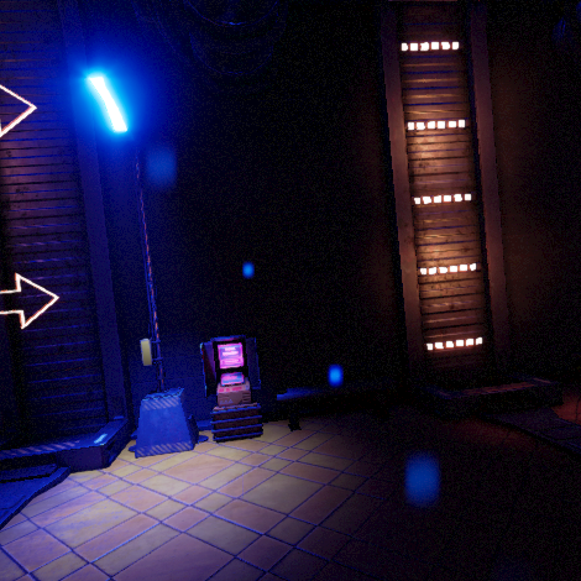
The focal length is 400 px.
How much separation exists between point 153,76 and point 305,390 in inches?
295

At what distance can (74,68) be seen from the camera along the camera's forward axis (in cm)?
826

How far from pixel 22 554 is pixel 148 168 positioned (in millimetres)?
7201

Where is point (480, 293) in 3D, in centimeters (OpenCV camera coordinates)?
(449, 10, 945)

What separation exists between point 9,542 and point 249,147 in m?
8.08

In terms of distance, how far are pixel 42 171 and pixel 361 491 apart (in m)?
8.58

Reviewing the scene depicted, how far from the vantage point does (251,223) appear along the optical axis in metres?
9.01

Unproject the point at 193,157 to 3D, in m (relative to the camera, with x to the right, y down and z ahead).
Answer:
(-2.14, -2.90, 8.90)

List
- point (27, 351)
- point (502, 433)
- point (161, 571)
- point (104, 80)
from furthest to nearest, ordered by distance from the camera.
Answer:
point (27, 351), point (502, 433), point (104, 80), point (161, 571)

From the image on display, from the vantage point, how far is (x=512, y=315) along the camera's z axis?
9743mm

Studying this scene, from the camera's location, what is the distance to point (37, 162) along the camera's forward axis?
8.31m

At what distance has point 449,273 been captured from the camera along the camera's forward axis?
30.7 feet

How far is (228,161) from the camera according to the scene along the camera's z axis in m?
9.00

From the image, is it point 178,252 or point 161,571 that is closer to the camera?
point 161,571

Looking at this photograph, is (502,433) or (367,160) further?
(367,160)

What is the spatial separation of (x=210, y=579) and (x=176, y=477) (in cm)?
260

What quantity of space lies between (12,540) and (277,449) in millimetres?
3869

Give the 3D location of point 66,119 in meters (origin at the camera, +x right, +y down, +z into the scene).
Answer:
(-4.67, -3.53, 8.42)

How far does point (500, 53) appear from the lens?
9930 millimetres

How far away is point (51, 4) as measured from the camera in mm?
8341

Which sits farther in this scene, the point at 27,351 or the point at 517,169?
the point at 517,169

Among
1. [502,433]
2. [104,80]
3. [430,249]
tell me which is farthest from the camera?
[430,249]

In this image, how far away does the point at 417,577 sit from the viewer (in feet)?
11.2
